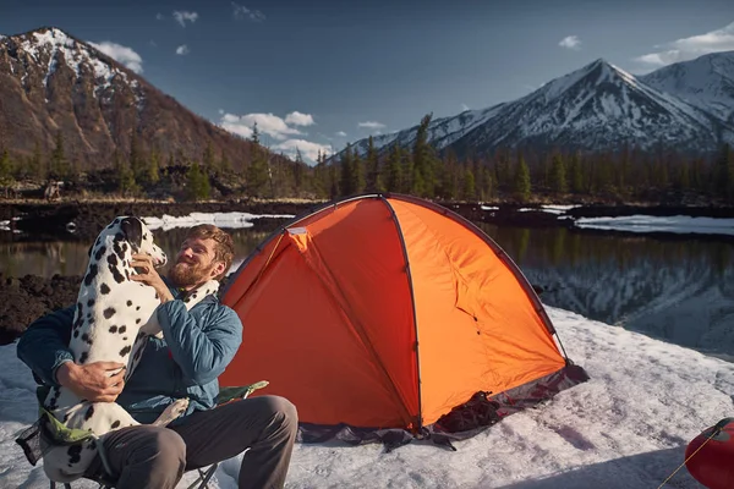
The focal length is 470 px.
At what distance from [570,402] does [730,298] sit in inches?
393

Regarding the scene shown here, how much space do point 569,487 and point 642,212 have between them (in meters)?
57.0

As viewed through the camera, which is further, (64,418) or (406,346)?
(406,346)

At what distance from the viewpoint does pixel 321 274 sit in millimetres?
4863

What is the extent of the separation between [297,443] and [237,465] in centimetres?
61

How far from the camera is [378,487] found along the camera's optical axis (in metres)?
3.47

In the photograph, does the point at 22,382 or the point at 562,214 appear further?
the point at 562,214

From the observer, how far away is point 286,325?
4.85 m

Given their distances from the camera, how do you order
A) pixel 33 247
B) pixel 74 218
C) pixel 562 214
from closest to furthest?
pixel 33 247, pixel 74 218, pixel 562 214

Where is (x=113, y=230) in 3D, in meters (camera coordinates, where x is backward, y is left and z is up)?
(-2.27, 1.22, 0.07)

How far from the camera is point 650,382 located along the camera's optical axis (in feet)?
18.3

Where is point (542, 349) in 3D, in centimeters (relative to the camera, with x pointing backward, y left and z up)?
(-564, -210, -125)

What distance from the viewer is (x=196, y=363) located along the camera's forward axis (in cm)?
223

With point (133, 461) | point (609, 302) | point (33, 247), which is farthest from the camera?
point (33, 247)

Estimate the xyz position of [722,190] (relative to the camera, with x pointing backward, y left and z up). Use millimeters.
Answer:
(-75500, -56887, 8714)

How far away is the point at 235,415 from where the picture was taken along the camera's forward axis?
2.43m

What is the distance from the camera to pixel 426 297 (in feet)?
15.6

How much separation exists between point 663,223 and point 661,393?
45.7m

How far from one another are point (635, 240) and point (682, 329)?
2212cm

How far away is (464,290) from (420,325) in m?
0.80

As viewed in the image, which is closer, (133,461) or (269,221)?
(133,461)

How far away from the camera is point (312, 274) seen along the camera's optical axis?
4.91m

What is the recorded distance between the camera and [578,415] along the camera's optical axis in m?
4.74
